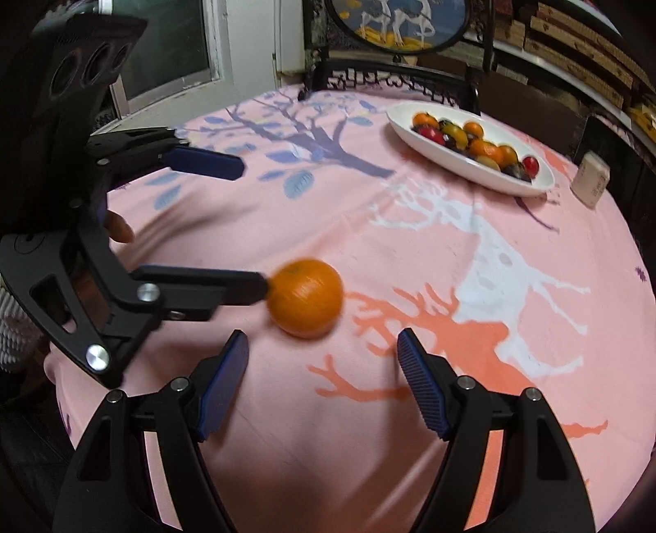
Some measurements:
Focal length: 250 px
Question: Which of the point at (351, 76) and the point at (182, 350) is the camera farther from?
Answer: The point at (351, 76) is the more distant one.

Question: Is the camera closer to the dish at (472, 164) than to the orange at (306, 301)? (Y/N)
Answer: N

Question: How far back from the lens is the point at (147, 363)? Answer in cm.
Answer: Looks like 11.5 cm.

Question: Which is further into the scene, the point at (147, 283) or the point at (284, 438)?
Answer: The point at (284, 438) is farther.

Question: Camera distance of the point at (227, 299)? Answer in cm.
Answer: 9.4 cm from the camera.

Question: Quick check: how far is the dish at (472, 164) from the orange at (306, 301)? Answer in cm.
Answer: It comes to 20.8 cm.

Question: What's the camera's distance to the point at (263, 296)? Answer in cm.
Answer: Its depth is about 10.3 cm.

